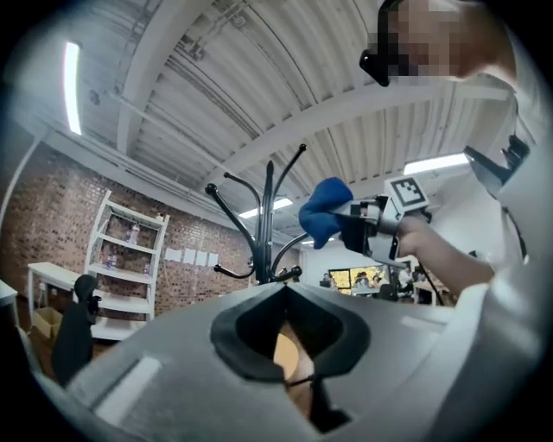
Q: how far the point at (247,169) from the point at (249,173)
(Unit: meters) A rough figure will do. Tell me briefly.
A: Around 0.1 m, point to point.
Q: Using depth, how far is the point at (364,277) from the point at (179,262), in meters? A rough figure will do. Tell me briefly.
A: 4.2 m or so.
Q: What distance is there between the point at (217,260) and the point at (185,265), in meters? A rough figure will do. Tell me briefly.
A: Approximately 0.7 m.
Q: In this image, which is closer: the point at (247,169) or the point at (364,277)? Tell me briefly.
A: The point at (247,169), by the look of it.
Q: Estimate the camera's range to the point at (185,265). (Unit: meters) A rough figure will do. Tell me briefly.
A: Looks like 2.0 m.
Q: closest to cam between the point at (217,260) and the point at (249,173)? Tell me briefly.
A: The point at (249,173) is nearer the lens.
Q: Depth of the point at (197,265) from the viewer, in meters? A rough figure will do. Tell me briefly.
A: Looks like 2.2 m.
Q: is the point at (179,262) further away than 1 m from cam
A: Yes.
